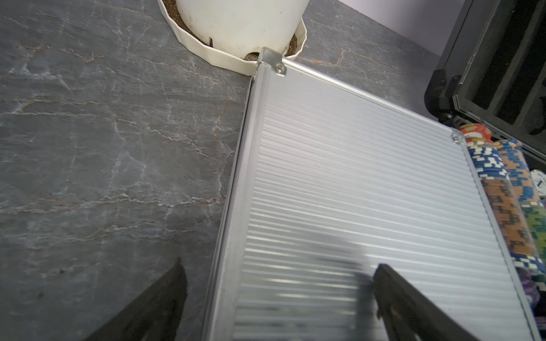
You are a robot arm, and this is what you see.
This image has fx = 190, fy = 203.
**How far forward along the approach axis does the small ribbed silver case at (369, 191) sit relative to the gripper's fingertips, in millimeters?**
Still 39 mm.

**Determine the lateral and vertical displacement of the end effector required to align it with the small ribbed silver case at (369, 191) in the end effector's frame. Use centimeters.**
The gripper should go 5.9 cm to the right and 2.2 cm up.

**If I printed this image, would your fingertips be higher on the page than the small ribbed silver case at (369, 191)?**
No.

